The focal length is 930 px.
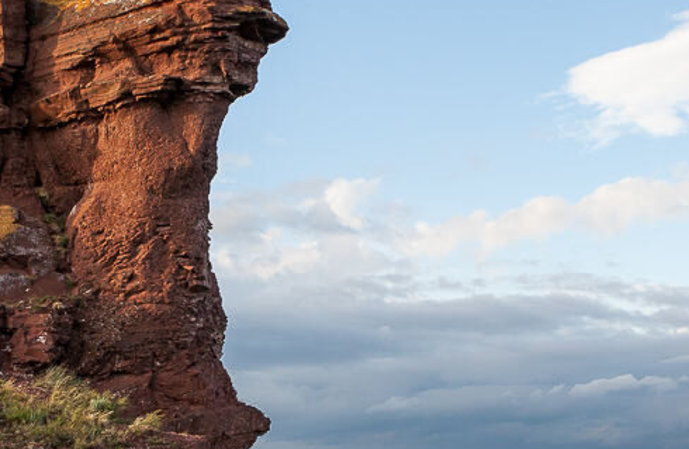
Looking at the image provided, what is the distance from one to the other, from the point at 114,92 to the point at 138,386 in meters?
5.65

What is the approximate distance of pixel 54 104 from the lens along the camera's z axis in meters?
18.0

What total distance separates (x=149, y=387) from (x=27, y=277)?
3.23m

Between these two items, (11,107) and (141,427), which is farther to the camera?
(11,107)

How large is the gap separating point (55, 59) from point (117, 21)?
1633 millimetres

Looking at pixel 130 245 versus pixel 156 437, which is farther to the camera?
pixel 130 245

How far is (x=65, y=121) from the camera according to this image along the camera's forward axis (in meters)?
18.1

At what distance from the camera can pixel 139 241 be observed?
1698 centimetres

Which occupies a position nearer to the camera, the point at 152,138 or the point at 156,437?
the point at 156,437

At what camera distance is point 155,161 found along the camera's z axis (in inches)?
677

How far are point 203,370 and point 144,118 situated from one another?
4892 mm

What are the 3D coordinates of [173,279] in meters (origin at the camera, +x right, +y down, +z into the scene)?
(-3.14, 1.00, 16.84)

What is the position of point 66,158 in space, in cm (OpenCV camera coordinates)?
(-561, -136, 1822)

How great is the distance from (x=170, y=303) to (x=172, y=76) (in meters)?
4.18

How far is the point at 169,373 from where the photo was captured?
1633 centimetres

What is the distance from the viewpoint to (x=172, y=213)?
17.1 meters

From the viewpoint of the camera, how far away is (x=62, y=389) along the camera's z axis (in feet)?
48.8

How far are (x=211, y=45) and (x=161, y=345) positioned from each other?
552 centimetres

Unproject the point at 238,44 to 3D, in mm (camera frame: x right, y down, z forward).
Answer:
(-1973, -3307, 17053)

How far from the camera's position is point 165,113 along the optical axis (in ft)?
57.0

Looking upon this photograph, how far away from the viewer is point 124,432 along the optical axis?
45.1ft
